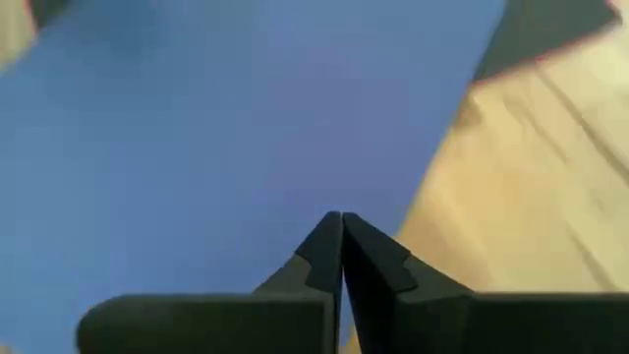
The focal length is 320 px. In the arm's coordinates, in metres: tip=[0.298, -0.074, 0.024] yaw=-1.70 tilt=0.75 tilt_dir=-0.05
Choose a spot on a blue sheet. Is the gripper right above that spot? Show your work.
Blue sheet: pixel (210, 119)
Spot straight below the gripper: (343, 249)
Offset right in the picture ≈ -0.069 m
Offset up in the picture ≈ 0.068 m
Picture right, in the arm's axes = (cos(yaw), sin(yaw)) = (cos(-1.70), sin(-1.70)) = (-0.129, -0.992)
Picture up, in the arm's axes = (-sin(yaw), cos(yaw)) = (0.992, -0.129)
Move = offset right × picture right + offset up × picture up = -0.069 × (-0.129, -0.992) + 0.068 × (0.992, -0.129) = (0.076, 0.060) m
New position = tip + move = (0.298, -0.074) + (0.076, 0.060) = (0.374, -0.014) m
Distance to move = √(0.076² + 0.060²) = 0.097 m
Lined up (within 0.02 m)? 0.097 ≥ 0.02, so no
